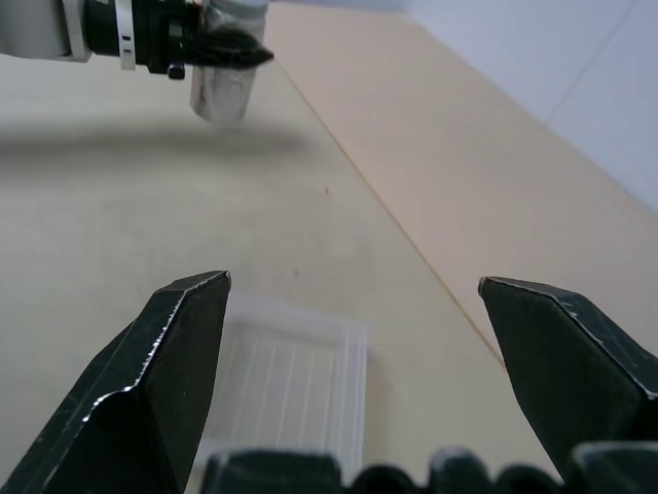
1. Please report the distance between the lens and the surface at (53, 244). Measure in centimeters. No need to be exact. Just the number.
26
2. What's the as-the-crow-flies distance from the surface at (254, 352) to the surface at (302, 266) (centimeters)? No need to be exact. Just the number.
8
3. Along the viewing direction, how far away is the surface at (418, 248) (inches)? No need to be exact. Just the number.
14
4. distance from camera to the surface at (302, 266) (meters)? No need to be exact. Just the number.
0.31
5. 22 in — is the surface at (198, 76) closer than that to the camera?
yes
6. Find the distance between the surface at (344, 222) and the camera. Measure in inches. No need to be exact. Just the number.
14
